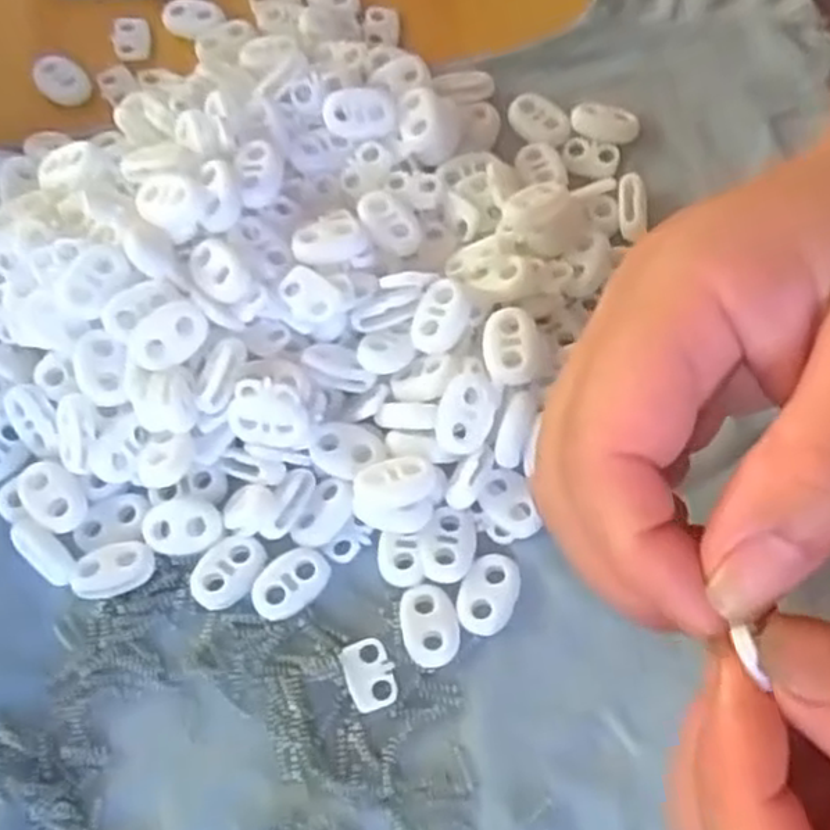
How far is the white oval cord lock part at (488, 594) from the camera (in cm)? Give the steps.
Edge pixels: (489, 553), (489, 636)
True span ≈ 2.2 cm
Apparent span = 636 - 553 = 83 px
Focal length ≈ 900 px
Distance = focal length * true span / apparent span = 900 * 2.2 / 83 = 23.9 cm
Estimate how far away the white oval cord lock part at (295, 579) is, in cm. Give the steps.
Edge pixels: (255, 609), (325, 558)
True span ≈ 2.4 cm
Apparent span = sqrt((325 - 255)^2 + (609 - 558)^2) = 87 px
Distance = focal length * true span / apparent span = 900 * 2.4 / 87 = 24.8 cm
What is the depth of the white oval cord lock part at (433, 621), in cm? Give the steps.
Edge pixels: (428, 584), (428, 669)
True span ≈ 2.3 cm
Apparent span = 669 - 584 = 85 px
Distance = focal length * true span / apparent span = 900 * 2.3 / 85 = 24.4 cm
